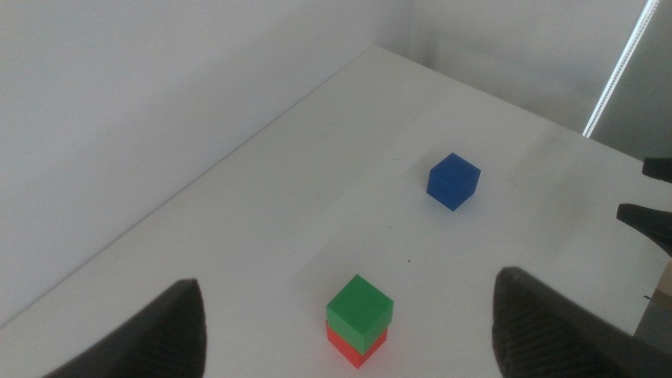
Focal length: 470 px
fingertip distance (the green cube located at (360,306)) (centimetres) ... 37.7
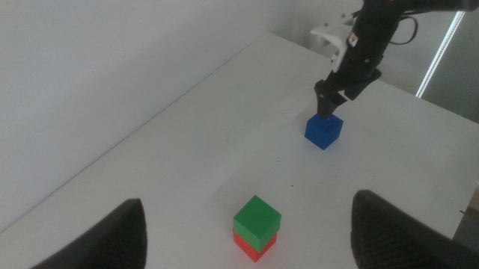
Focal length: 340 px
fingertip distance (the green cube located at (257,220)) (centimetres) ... 37.5
